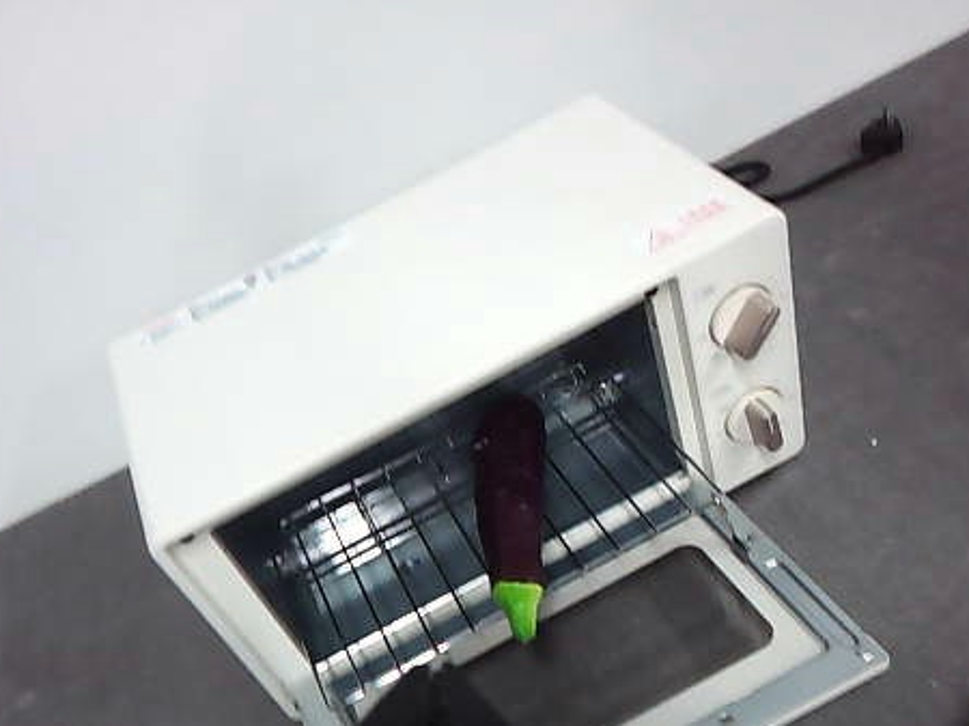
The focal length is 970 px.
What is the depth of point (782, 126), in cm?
92.1
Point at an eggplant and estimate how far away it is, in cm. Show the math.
Location: (511, 481)
Opposite edges: (476, 517), (543, 517)
Size in the image = 543 - 476 = 67 px
Physical size ~ 3.7 cm
Distance from the camera = focal length * physical size / size in the image = 970 * 3.7 / 67 = 53.6 cm
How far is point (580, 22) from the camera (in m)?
0.797
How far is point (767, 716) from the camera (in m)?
0.488
